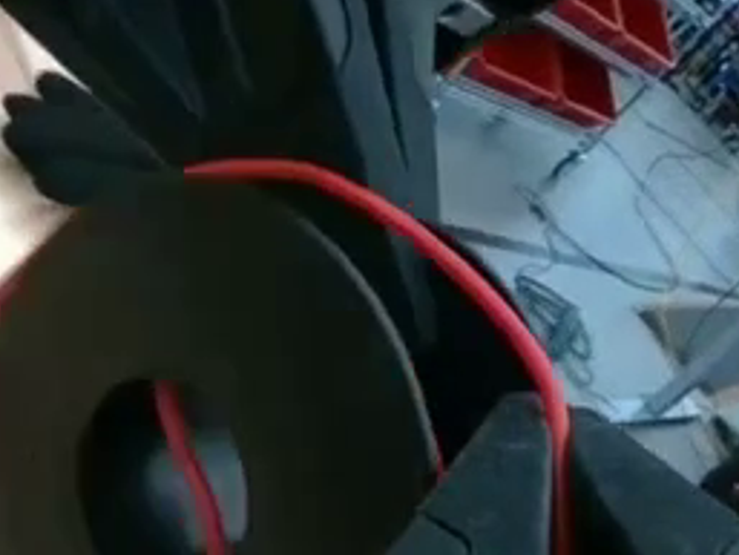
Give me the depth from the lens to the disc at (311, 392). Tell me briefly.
Roughly 10.7cm.
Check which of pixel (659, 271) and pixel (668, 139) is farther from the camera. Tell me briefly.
My answer is pixel (668, 139).
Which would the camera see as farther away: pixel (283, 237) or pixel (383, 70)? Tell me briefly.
Pixel (383, 70) is further away.
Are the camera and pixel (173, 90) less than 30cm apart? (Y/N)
Y
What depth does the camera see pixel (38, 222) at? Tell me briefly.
I'd estimate 41.4cm.
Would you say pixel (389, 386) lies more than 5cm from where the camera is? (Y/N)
Y
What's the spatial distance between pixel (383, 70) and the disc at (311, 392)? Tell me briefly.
Around 5.0cm, point to point.
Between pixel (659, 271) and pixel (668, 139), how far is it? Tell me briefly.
I'd say 124.7cm.
